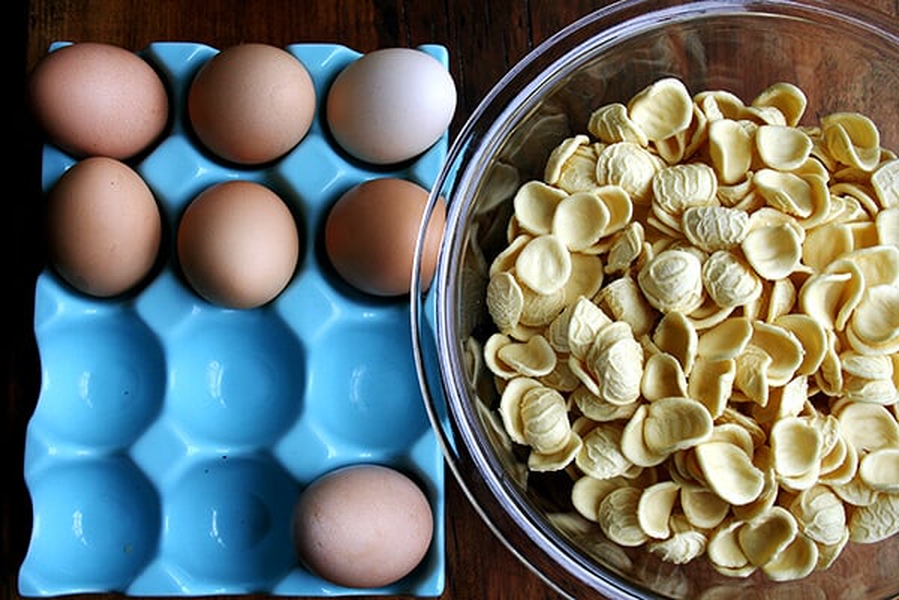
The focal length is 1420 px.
<question>For a two-finger grasp, how wide is the brown egg at (x=102, y=227) (centimeters)? Just the number.</question>
<answer>4.3</answer>
<question>Grasp planning: width of the egg at (x=98, y=101) (centimeters)? Just the number.</question>
<answer>4.4</answer>
<question>checking depth order, the dried pasta piece at (x=613, y=365) or the blue egg tray at (x=221, y=389) nearer the camera?</question>
<answer>dried pasta piece</answer>
